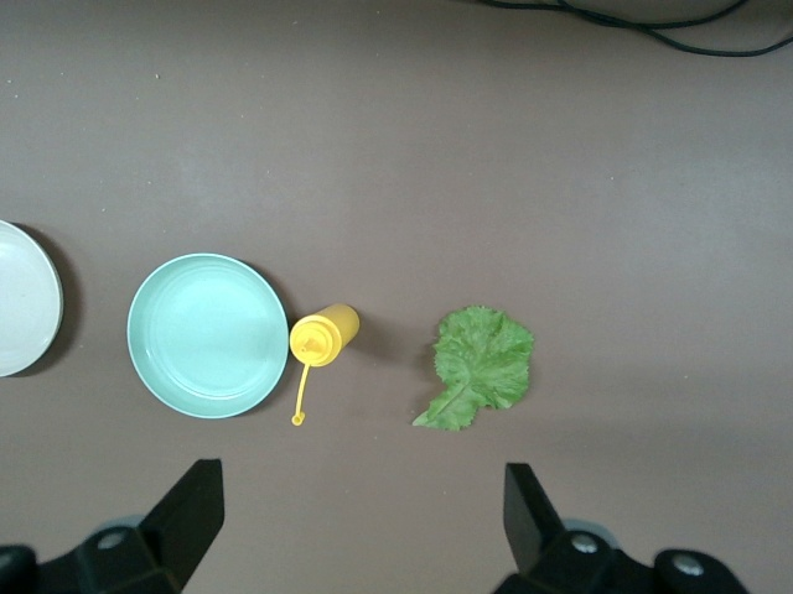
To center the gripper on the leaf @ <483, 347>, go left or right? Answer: right
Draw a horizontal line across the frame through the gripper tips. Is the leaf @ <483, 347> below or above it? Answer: above
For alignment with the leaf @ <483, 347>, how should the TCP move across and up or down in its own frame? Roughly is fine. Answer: right by 0.11 m, down by 0.04 m
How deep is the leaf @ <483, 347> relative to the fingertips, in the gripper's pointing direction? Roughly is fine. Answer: ~0.39 m
